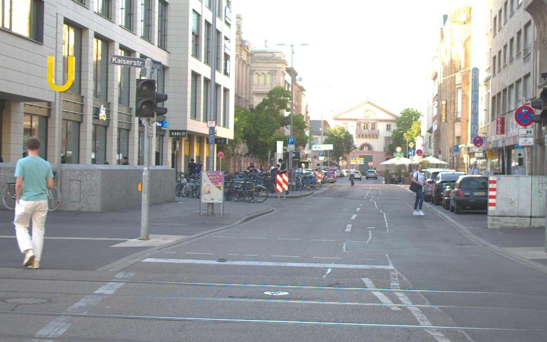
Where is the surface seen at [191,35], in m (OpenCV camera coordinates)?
(-5.64, -9.33, 71.69)

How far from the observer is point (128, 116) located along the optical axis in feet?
189

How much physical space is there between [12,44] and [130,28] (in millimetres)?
21835

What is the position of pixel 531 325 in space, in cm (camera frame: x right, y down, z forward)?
(275, 163, 1105)

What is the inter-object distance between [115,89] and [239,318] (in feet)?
155

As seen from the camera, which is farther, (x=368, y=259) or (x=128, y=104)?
(x=128, y=104)

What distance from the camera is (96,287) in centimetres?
1365

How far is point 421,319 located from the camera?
37.4 ft

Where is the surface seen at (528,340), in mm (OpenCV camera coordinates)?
(2490, 1643, 10146)

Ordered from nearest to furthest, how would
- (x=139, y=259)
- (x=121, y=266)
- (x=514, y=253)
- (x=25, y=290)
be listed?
(x=25, y=290), (x=121, y=266), (x=139, y=259), (x=514, y=253)

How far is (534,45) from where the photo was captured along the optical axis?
60.6m

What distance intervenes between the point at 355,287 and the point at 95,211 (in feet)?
55.2

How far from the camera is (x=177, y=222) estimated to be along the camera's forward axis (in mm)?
28247

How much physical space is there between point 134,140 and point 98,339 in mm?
53075

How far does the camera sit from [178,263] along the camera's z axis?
16795 millimetres

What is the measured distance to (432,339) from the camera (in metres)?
10.0

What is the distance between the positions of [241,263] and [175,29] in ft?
185

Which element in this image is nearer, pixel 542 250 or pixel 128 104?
pixel 542 250

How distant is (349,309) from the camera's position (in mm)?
12208

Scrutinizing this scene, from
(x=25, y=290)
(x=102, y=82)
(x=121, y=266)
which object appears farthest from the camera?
(x=102, y=82)

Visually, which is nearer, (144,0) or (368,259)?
(368,259)

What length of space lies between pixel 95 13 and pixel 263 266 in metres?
36.6

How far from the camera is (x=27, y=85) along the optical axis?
37.6 m
